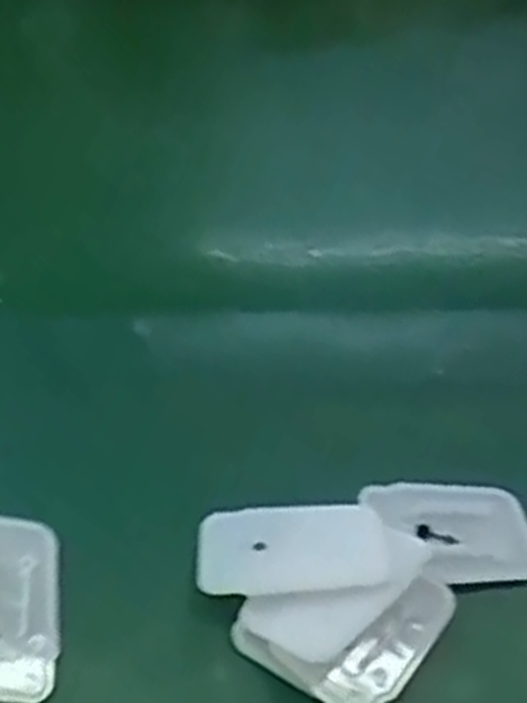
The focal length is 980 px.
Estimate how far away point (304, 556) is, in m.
0.367
